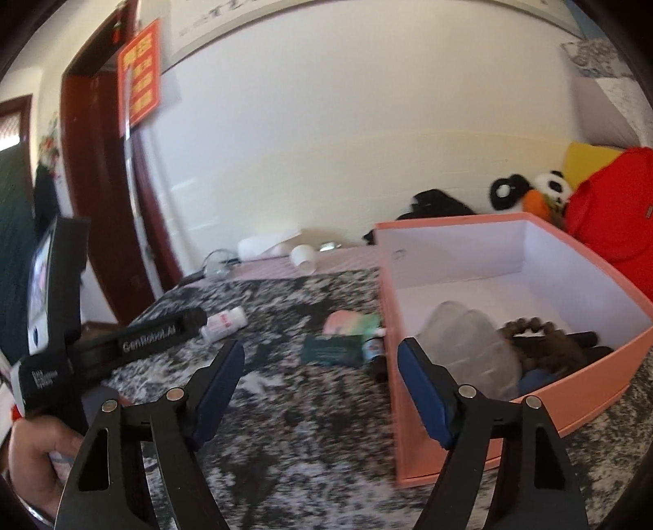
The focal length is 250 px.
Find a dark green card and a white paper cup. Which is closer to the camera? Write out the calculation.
Dark green card: at (330, 350), depth ≈ 33.1 cm
White paper cup: at (304, 256), depth ≈ 55.7 cm
Compare the depths: 33.1 < 55.7
Closer to the camera: dark green card
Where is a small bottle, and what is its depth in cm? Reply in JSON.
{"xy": [374, 347], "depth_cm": 30.2}
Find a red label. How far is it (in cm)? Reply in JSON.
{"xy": [225, 321], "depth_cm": 39.6}
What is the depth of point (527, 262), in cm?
34.5
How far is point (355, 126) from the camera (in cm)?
57.7
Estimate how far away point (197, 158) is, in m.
0.712
